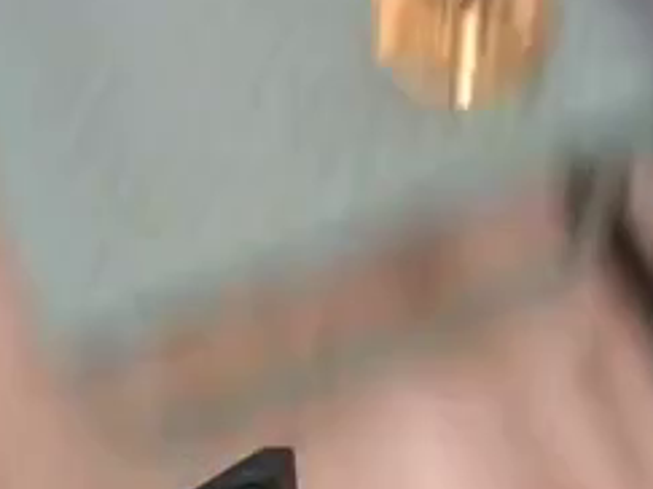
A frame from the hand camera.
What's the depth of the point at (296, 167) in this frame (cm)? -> 30.3 cm.
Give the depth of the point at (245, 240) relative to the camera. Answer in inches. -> 11.5 in.
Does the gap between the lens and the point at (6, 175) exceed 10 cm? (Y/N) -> Y.
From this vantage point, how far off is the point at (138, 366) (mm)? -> 436 mm.
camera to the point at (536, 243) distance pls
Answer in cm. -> 45.3 cm.
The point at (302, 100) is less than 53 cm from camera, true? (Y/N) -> Y.
